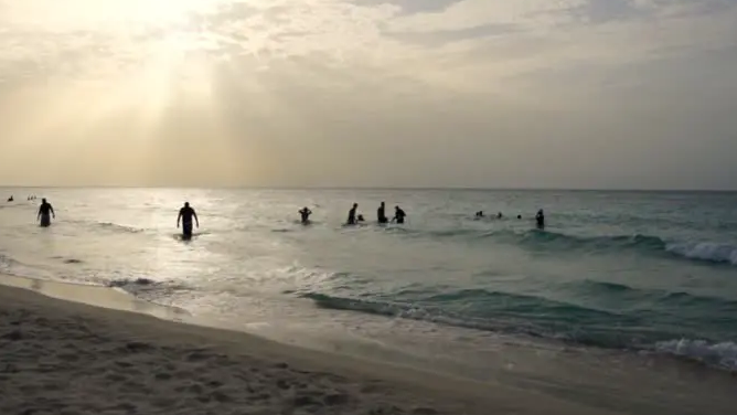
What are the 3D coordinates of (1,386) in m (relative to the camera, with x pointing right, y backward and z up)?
(-4.01, -6.45, -1.97)

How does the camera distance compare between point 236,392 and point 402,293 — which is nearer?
point 236,392

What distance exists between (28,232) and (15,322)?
29.4 meters

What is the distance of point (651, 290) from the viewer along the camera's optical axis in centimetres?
2008

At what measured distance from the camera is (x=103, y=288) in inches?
654

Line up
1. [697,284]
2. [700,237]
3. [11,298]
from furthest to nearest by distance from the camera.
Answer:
[700,237] > [697,284] > [11,298]

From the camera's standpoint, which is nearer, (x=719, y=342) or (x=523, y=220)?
(x=719, y=342)

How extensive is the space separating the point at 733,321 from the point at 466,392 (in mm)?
9872

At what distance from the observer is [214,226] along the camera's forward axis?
4922 centimetres

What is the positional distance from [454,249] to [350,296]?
595 inches

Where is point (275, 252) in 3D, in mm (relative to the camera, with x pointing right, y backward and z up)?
(-4427, -29284, -2120)

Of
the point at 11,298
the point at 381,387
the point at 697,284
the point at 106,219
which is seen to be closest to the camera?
the point at 381,387

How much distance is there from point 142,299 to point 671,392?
36.8ft

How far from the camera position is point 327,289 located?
18.2m

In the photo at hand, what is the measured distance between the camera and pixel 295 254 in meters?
28.4

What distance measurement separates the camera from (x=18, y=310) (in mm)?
11058

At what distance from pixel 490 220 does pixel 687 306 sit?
43099mm

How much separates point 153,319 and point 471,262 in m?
17.0

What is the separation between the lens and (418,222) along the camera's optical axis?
55.4m

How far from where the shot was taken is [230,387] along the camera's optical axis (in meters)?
7.50

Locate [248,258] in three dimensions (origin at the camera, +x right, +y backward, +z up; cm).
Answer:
(-507, -2614, -218)

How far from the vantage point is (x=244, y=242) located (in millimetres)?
34687

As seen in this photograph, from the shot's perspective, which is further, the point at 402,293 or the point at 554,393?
the point at 402,293
